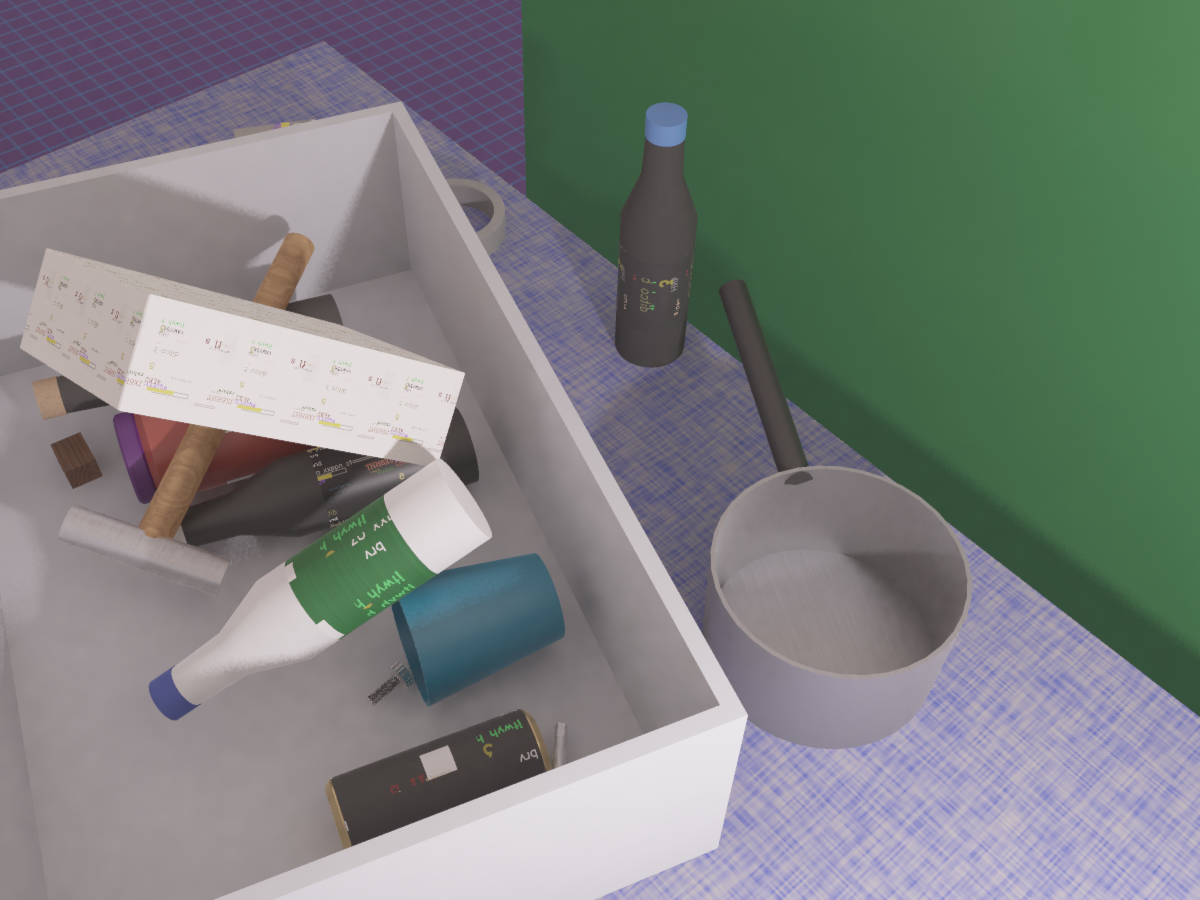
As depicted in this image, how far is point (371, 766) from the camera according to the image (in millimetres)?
785

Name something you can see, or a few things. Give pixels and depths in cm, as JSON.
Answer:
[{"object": "bottle", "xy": [333, 586], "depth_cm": 77.7}]

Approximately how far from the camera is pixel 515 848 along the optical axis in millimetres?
681

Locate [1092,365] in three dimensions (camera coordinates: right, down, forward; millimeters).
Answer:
(449, -77, 1167)

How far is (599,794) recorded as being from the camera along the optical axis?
67.5 cm

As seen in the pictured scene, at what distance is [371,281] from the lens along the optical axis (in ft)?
3.738

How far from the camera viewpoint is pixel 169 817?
2.656ft

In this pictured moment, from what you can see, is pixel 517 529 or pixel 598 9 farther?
pixel 598 9

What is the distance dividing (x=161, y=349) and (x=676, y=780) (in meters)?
0.367

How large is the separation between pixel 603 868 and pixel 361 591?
219 mm

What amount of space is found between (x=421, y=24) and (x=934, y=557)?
2.497 metres

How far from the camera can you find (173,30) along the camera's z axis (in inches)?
117.88

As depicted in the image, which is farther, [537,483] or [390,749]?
[537,483]

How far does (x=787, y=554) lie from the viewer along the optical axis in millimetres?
954

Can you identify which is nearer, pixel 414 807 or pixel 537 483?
pixel 414 807

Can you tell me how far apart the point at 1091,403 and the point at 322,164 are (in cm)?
72.3

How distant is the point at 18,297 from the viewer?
1.007 metres

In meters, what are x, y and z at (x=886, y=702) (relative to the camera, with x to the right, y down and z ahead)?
(0.182, 0.160, 0.813)
